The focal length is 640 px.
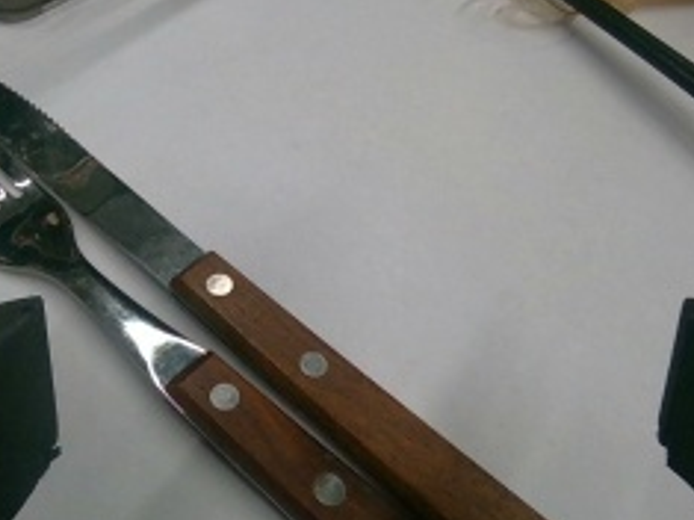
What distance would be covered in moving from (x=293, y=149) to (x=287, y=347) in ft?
0.230

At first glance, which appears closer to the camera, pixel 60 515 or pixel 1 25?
pixel 60 515

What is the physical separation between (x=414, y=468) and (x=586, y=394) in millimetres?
53

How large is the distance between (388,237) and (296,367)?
0.171 ft

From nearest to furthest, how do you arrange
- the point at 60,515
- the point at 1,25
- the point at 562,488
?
the point at 60,515
the point at 562,488
the point at 1,25

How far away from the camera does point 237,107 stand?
188 millimetres

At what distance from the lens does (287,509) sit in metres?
0.117

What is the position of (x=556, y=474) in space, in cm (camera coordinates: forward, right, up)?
(13.9, 4.4, -4.6)

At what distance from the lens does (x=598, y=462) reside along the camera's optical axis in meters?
0.142

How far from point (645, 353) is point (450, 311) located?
1.96 inches

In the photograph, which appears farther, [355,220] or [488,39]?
[488,39]

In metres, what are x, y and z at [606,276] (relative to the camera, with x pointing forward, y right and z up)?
(0.176, 0.069, -0.004)

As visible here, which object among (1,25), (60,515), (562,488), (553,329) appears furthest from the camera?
(1,25)

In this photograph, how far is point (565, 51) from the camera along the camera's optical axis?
24.0 cm

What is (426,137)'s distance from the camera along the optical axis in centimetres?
19.7

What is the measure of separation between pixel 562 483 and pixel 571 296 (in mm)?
51

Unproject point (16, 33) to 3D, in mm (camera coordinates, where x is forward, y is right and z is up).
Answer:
(189, -101, 69)

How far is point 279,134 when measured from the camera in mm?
185

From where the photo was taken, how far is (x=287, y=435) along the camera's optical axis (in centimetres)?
12.2

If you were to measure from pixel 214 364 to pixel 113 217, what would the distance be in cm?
4.9

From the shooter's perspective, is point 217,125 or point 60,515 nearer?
point 60,515

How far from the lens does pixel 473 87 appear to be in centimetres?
21.6

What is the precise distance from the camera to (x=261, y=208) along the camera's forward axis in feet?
0.546
